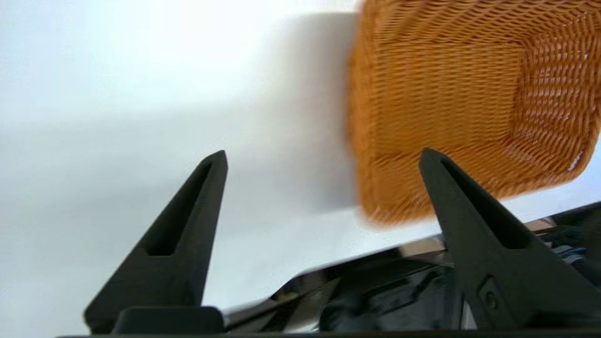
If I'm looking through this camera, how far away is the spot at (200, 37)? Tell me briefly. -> It's 25.4 cm away.
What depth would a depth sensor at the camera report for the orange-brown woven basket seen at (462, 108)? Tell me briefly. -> Close to 34.7 cm.
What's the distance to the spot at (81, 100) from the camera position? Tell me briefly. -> 23.9 cm.
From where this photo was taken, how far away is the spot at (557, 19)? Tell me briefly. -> It's 30.1 cm away.
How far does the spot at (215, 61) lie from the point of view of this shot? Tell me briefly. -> Around 26.3 cm.
